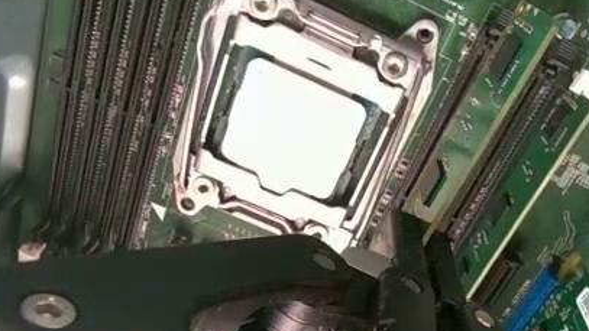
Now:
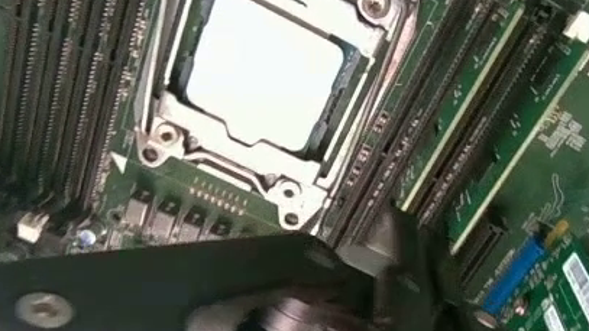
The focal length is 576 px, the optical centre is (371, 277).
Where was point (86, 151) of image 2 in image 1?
[128, 202]
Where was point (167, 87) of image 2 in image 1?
[203, 144]
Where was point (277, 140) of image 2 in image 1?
[305, 189]
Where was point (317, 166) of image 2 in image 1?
[343, 211]
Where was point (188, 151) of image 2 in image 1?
[223, 200]
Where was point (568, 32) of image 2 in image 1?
[574, 88]
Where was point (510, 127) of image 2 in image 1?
[523, 174]
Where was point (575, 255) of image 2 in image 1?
[587, 289]
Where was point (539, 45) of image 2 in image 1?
[547, 95]
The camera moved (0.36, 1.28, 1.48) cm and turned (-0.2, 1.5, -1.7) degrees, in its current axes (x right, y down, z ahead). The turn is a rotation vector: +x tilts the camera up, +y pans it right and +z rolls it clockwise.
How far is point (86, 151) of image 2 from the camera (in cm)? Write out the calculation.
Same point in image 1: (128, 202)
Lens distortion: small
Corrected for the turn = (128, 202) rotated by (0.2, -1.5, 1.7) degrees = (112, 192)
Parallax in y = 192 - 151 = 41 px
Pixels from centre = 192 - 277 = -85 px
Depth = (focal length * move down - pixels from centre * move ahead) / parallax = (576 * 1.28 - (-85) * 1.48) / 41 = (737.28 - (-125.8)) / 41 = 863.08 / 41 = 21.1 cm
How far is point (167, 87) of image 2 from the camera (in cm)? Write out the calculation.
Same point in image 1: (203, 144)
Lens distortion: small
Corrected for the turn = (203, 144) rotated by (0.2, -1.5, 1.7) degrees = (190, 136)
Parallax in y = 136 - 87 = 49 px
Pixels from centre = 136 - 277 = -141 px
Depth = (focal length * move down - pixels from centre * move ahead) / parallax = (576 * 1.28 - (-141) * 1.48) / 49 = (737.28 - (-208.68)) / 49 = 945.96 / 49 = 19.3 cm
